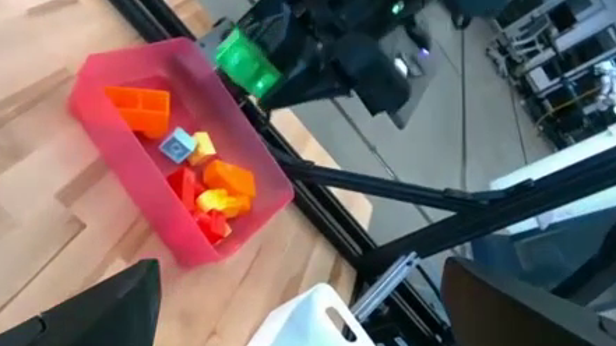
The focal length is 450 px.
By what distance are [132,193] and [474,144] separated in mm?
4700

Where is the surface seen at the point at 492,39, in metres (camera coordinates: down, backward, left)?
(-1.637, -5.884, -2.249)

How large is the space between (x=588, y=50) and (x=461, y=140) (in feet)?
6.20

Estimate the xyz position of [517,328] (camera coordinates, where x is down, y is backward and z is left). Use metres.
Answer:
(0.028, -0.083, -0.037)

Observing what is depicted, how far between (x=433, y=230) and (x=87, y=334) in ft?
2.15

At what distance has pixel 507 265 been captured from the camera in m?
2.38

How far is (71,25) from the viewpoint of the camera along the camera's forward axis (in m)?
0.53

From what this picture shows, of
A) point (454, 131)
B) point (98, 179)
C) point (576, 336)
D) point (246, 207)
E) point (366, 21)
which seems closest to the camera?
point (576, 336)

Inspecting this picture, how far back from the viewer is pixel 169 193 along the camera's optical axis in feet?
1.47

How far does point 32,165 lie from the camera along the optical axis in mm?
415

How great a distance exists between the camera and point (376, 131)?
3175 millimetres

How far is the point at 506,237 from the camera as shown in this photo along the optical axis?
8.325 ft

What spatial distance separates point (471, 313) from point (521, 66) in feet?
19.80

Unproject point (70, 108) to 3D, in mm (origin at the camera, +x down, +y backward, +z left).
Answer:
(-72, -475, 260)

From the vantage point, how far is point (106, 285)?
85 millimetres

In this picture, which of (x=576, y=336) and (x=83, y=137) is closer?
(x=576, y=336)

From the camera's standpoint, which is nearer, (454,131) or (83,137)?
(83,137)

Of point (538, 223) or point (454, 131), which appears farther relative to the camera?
point (454, 131)

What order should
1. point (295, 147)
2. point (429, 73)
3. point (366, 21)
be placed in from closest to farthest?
1. point (366, 21)
2. point (295, 147)
3. point (429, 73)

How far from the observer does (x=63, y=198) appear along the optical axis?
1.387 ft

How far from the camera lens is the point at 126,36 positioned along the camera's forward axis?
0.59m

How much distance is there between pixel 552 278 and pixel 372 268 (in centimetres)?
204.5

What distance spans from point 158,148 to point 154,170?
106 mm
